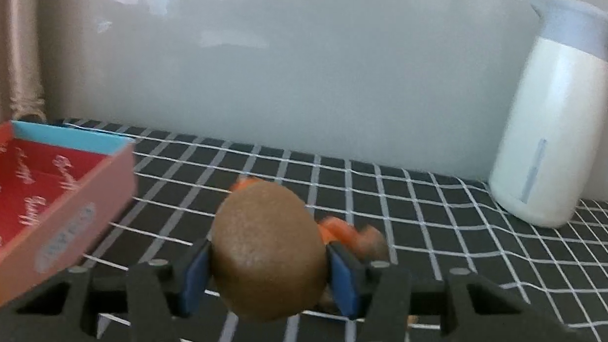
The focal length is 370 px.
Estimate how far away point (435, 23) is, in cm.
39.7
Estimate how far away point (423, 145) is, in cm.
45.7
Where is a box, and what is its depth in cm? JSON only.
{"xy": [13, 205], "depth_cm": 27.9}
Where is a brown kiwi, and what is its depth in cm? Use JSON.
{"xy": [268, 248], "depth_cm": 11.0}
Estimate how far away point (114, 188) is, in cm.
28.4
